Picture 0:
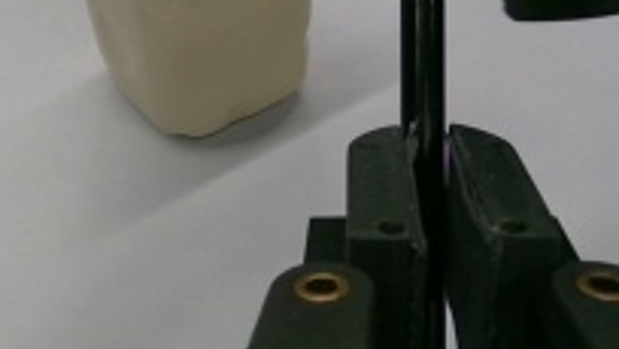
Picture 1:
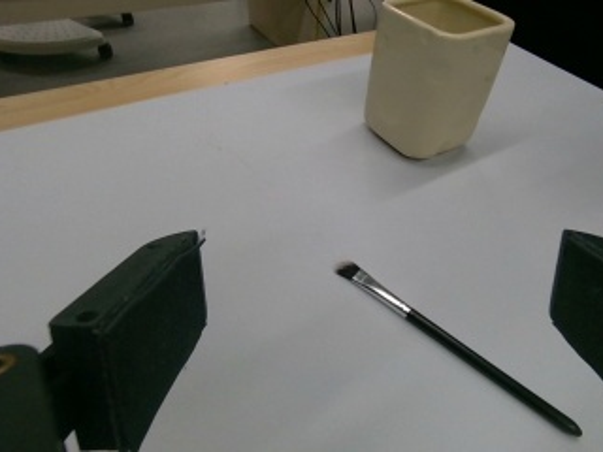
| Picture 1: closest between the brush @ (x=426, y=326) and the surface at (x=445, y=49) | The brush @ (x=426, y=326) |
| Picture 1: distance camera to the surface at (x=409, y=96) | 30.2 cm |
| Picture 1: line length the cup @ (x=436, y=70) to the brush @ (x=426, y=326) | 17.4 cm |
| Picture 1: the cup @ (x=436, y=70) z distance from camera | 27.7 cm |
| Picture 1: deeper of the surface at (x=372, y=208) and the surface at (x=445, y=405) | The surface at (x=372, y=208) |
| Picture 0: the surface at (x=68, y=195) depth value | 28.2 cm |
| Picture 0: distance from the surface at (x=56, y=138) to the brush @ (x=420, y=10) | 25.0 cm |
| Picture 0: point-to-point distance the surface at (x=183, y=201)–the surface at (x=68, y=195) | 4.8 cm |
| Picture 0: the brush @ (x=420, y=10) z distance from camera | 9.1 cm |
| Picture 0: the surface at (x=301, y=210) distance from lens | 28.0 cm |
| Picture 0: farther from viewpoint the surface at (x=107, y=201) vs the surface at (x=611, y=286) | The surface at (x=107, y=201) |
